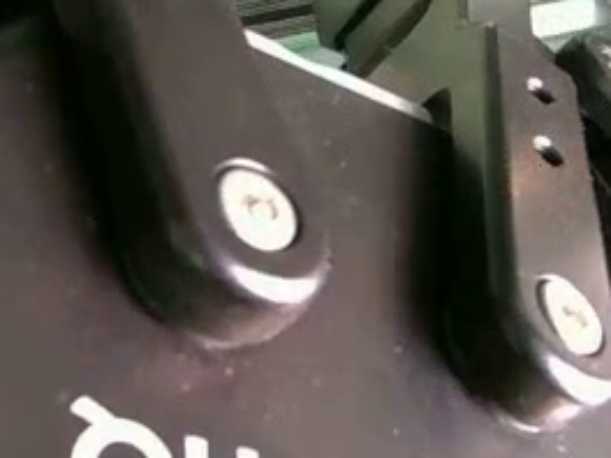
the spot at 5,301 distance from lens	0.062 meters
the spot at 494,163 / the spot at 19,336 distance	0.053 meters
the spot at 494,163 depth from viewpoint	0.095 meters
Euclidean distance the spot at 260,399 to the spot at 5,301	0.020 meters
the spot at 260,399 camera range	0.069 meters
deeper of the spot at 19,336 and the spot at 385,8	The spot at 385,8
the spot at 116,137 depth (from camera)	0.072 meters
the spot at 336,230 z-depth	0.084 meters
